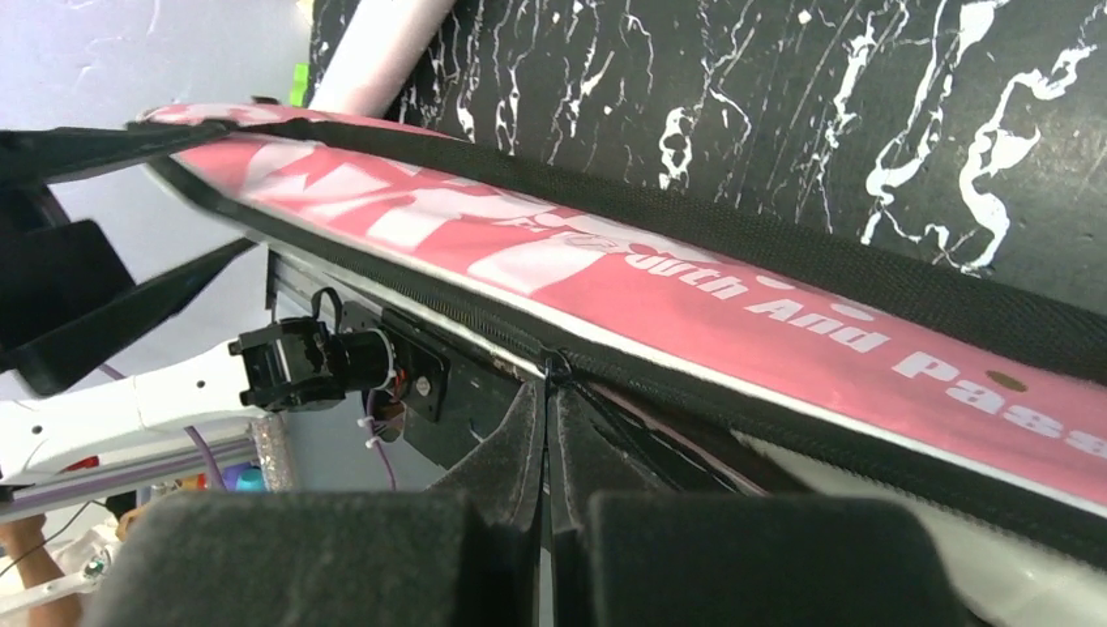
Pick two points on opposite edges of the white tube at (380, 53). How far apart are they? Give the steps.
True span ~ 6.5 cm
Edge pixels: (345, 32), (409, 71)
Span in pixels = sqrt((409 - 345)**2 + (71 - 32)**2) = 75 px
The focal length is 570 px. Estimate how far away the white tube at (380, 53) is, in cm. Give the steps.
Depth = focal length * true span / span in pixels = 570 * 6.5 / 75 = 49.4 cm
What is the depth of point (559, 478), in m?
0.084
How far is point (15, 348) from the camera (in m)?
0.210
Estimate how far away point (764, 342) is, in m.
0.163
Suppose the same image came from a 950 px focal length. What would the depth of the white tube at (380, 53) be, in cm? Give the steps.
Depth = focal length * true span / span in pixels = 950 * 6.5 / 75 = 82.3 cm
